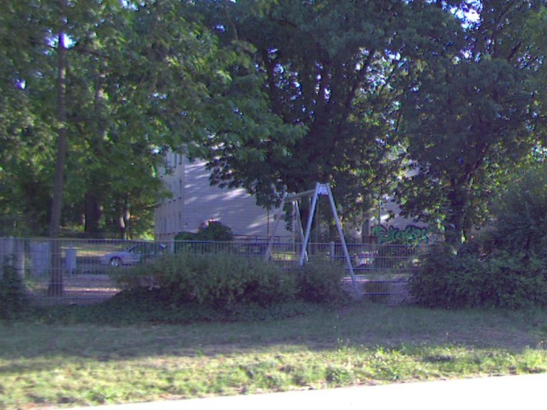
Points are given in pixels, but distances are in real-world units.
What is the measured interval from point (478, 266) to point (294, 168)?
59.6 ft

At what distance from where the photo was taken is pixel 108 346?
7.78 metres

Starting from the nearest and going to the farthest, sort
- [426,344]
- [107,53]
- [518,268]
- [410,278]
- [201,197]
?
[426,344]
[107,53]
[518,268]
[410,278]
[201,197]

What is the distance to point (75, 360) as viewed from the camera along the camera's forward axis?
7185 mm

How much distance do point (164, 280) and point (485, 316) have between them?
4651mm

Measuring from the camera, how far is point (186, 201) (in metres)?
60.5

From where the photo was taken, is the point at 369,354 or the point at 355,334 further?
the point at 355,334

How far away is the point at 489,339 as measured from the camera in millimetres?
8040

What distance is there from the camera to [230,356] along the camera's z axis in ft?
23.9

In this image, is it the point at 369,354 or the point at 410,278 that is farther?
the point at 410,278

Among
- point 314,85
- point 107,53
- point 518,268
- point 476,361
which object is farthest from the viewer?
point 314,85

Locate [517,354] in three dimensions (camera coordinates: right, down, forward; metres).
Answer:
(2.70, 1.61, 7.43)

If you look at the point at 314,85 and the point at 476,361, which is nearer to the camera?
the point at 476,361

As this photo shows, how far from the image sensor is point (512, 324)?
29.7 feet

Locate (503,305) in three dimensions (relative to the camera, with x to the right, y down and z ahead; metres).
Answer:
(3.55, 1.50, 10.40)

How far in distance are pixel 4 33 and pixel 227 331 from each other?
13.4 ft

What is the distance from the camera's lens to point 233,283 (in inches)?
408

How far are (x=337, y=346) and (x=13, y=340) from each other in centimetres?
334

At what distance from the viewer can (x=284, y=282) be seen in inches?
419

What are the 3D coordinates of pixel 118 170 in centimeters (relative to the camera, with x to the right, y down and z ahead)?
(-299, -65, 1518)

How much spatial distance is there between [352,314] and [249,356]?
9.76ft

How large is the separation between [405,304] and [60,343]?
5.14 meters

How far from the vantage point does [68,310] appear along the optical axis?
10475 mm
